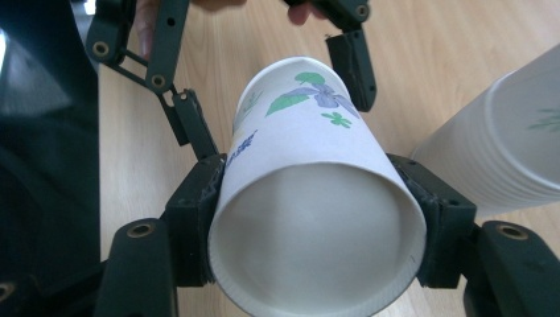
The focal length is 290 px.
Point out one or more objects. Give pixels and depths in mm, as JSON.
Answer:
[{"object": "seemingly empty flowered cup", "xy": [311, 198], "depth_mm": 70}]

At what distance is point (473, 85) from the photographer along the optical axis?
0.27 m

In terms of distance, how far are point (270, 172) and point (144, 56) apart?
0.323ft

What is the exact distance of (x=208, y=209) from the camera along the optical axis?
0.07 m

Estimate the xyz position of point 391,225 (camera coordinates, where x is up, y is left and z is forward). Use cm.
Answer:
(-1.7, -2.9, 7.3)

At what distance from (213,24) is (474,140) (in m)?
0.26

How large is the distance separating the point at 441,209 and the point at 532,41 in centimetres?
33.2

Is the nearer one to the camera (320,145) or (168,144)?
(320,145)

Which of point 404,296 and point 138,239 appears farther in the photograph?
point 404,296

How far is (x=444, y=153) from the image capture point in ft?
0.62

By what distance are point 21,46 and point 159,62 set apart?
43.5 cm

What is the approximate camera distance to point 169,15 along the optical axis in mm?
116

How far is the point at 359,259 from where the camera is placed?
0.07 meters

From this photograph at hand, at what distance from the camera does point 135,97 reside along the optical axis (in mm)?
270

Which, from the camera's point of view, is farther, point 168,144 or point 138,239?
point 168,144

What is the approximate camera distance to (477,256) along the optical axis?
0.07 metres

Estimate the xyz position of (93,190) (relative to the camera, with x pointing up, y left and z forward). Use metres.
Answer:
(-0.032, 0.190, 0.292)

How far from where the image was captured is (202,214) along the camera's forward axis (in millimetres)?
72
